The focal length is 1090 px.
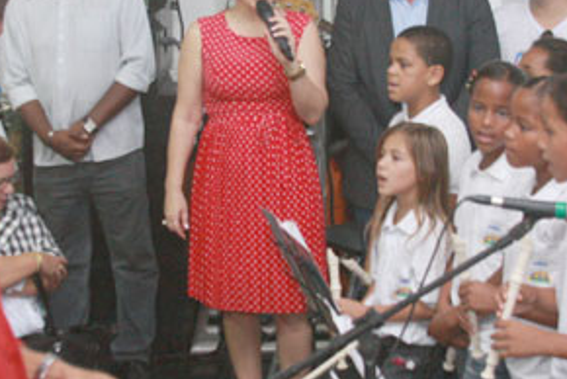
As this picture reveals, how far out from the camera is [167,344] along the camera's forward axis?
15.4 ft

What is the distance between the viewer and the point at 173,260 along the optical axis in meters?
4.68

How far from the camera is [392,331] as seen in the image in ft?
9.63

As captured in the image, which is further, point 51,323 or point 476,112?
point 51,323

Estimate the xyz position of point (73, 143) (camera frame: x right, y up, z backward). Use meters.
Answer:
(-0.81, 0.18, -4.14)

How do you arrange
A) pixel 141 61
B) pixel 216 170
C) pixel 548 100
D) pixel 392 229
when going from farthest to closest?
pixel 141 61 → pixel 216 170 → pixel 392 229 → pixel 548 100

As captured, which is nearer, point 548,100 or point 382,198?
point 548,100

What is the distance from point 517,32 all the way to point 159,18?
192 centimetres

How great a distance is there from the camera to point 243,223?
11.5 ft

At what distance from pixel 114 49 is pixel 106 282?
104 centimetres

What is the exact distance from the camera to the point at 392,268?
2915 mm

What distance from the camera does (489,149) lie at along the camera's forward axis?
2.95 m

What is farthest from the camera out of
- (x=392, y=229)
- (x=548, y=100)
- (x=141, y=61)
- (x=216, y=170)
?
(x=141, y=61)

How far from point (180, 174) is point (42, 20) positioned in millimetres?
1154

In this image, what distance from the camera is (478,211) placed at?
279 cm

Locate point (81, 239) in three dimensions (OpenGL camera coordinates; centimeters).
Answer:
(-81, -20, -434)

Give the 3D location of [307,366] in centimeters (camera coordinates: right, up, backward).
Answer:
(5, -33, -205)

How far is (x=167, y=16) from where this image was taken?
208 inches

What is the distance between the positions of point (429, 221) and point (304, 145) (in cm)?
73

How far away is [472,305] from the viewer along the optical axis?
2.54 metres

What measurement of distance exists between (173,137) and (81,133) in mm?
715

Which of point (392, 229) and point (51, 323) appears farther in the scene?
point (51, 323)

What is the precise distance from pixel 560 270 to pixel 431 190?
0.54 m
